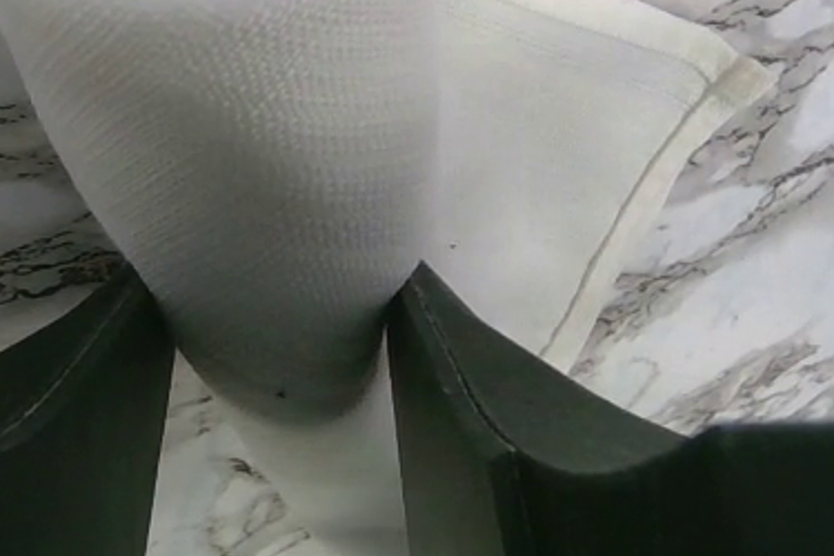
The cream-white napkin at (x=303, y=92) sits 0.06 m from the gripper's fingertips.
